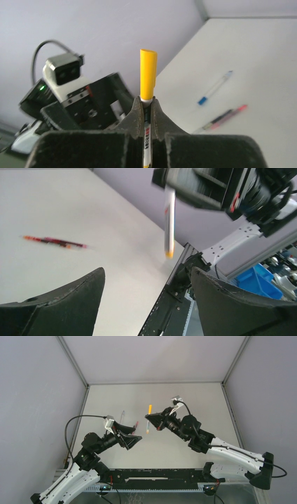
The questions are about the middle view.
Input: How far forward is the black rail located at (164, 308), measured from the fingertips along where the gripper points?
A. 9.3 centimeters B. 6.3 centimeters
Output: A.
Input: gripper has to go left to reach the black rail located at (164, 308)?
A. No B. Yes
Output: A.
